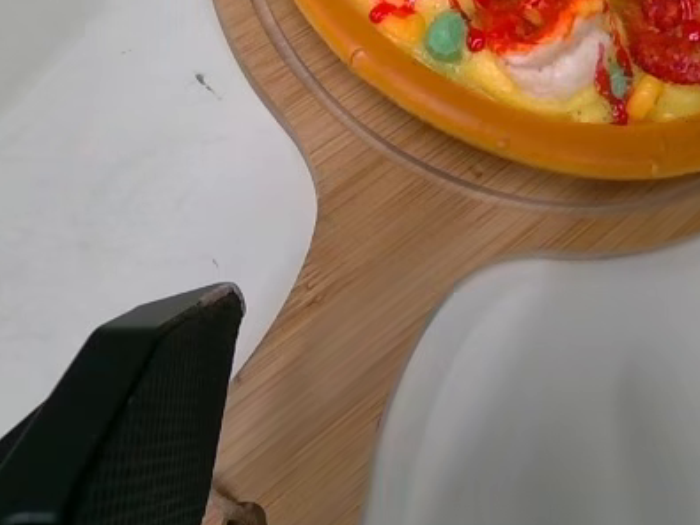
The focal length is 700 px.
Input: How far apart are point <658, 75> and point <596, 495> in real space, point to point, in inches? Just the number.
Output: 3.8
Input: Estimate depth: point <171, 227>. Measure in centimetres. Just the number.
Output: 16.7
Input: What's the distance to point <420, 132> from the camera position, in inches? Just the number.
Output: 6.4
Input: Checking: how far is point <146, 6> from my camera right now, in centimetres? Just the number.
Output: 18.4
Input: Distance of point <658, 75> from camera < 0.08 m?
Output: no
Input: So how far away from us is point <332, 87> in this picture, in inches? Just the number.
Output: 6.5
